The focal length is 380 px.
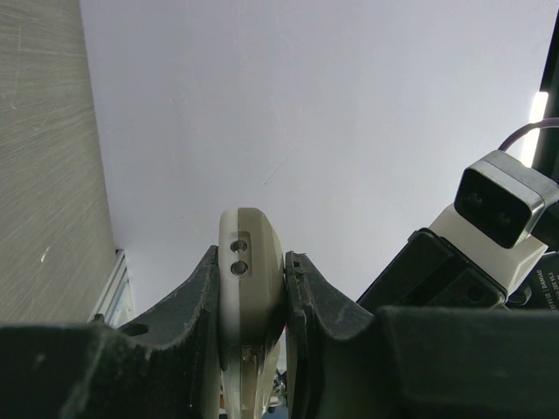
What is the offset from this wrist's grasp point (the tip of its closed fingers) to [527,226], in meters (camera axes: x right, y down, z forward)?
(0.140, -0.010, 0.055)

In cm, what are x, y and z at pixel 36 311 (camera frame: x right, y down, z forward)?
(-26.9, 11.2, 40.4)

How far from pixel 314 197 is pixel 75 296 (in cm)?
50.1

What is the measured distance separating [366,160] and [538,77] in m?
0.423

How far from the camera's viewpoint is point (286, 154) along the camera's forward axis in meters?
0.786

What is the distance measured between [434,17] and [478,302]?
714 mm

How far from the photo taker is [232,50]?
69.9 cm

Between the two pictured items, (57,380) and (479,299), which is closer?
(57,380)

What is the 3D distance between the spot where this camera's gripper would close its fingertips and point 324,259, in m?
0.756

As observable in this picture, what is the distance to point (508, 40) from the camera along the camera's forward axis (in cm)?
79.7

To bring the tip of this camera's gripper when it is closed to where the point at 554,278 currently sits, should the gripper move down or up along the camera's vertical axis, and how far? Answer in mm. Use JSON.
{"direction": "down", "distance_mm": 27}

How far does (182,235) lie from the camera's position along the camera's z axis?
2.633ft

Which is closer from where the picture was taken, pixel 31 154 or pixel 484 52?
pixel 31 154

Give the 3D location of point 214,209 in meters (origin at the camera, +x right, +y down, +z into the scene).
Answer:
(-0.138, -0.001, 0.797)

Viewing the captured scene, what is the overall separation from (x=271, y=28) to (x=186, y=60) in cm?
16.8

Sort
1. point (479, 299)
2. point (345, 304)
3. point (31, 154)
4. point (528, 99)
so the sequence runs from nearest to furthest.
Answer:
point (345, 304) < point (479, 299) < point (31, 154) < point (528, 99)

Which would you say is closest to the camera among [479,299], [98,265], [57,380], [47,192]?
[57,380]

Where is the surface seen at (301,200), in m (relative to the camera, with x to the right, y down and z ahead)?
(0.048, -0.020, 0.828)

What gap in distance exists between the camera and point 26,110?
406 millimetres

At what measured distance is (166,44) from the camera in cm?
67.2

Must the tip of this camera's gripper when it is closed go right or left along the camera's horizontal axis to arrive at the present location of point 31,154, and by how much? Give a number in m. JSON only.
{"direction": "left", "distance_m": 0.270}

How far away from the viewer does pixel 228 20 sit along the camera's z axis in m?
0.680

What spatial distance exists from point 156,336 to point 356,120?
0.774m

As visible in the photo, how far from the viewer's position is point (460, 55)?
78.7 centimetres

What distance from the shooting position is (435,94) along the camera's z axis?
0.804 metres

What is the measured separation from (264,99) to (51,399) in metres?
0.747
